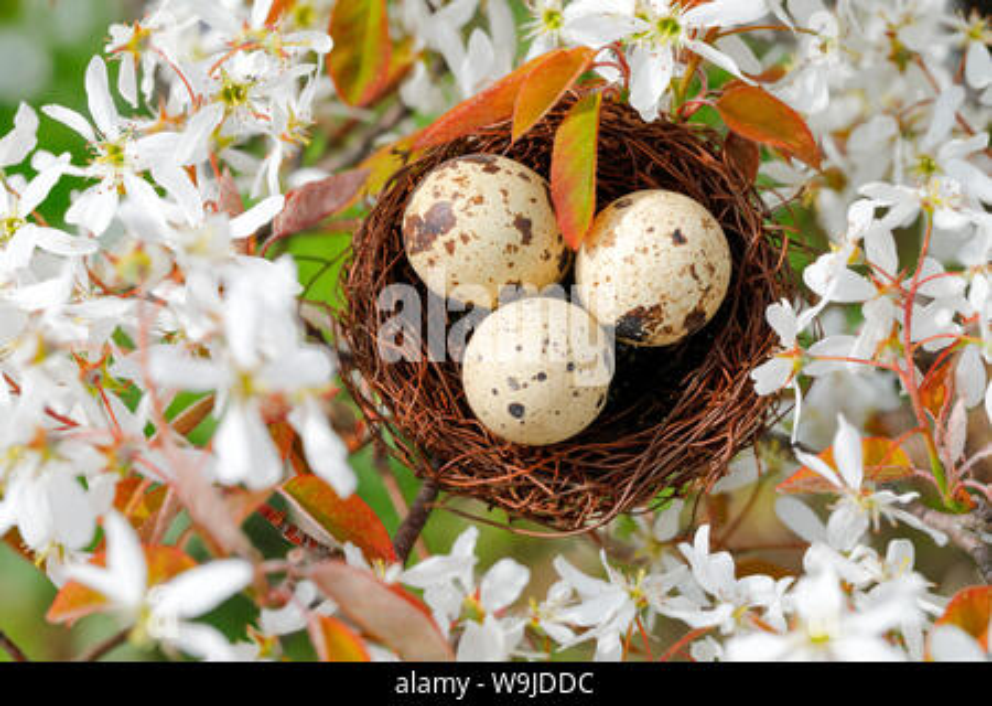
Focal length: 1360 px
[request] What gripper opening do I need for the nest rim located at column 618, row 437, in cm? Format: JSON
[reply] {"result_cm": 7.8}
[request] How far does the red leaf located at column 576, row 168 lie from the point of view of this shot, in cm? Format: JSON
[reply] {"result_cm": 22.1}
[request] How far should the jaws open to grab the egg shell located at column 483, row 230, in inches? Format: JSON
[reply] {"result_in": 1.0}
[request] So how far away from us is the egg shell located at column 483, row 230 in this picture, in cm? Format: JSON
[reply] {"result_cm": 23.2}
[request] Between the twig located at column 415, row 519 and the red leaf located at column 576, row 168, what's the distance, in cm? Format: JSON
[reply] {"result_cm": 6.6}
